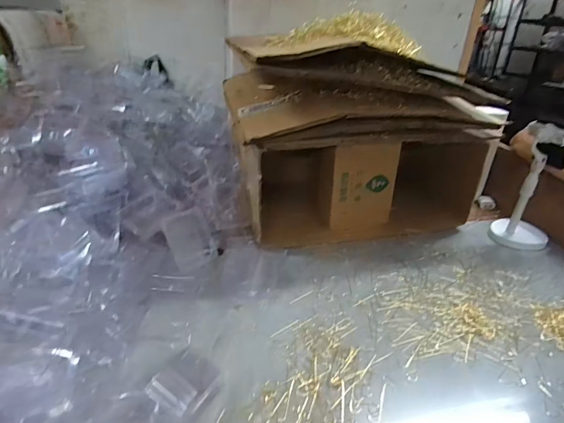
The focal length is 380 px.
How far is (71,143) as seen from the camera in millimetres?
582

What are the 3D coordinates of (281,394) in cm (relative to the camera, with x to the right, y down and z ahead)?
(0.0, 22.6, 46.7)

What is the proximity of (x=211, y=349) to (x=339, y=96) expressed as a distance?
47.7 cm

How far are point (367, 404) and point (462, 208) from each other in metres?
0.59

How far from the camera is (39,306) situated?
1.486 feet

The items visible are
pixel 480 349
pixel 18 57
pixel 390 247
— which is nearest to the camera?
pixel 480 349

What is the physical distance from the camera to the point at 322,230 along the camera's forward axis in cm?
83.1

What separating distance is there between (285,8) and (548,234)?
0.82 metres

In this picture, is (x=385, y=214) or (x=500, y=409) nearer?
(x=500, y=409)

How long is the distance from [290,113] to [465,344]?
1.529 ft

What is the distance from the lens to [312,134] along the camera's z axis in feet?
2.13

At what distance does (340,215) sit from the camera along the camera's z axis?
823mm

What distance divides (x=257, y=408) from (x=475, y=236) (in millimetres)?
682

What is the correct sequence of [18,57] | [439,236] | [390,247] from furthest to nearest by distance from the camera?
[439,236], [390,247], [18,57]

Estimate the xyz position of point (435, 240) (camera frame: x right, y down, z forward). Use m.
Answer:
(0.356, 0.066, 0.852)

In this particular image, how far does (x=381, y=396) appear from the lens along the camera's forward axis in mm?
471

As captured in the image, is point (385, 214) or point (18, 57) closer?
point (18, 57)

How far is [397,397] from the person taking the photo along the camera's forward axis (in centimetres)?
47.1

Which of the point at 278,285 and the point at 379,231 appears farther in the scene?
the point at 379,231

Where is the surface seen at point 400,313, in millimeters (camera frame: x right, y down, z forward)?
(195, 168, 611)

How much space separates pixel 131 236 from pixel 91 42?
598mm

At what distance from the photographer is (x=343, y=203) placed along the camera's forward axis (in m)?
0.82

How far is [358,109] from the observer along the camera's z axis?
2.158 ft
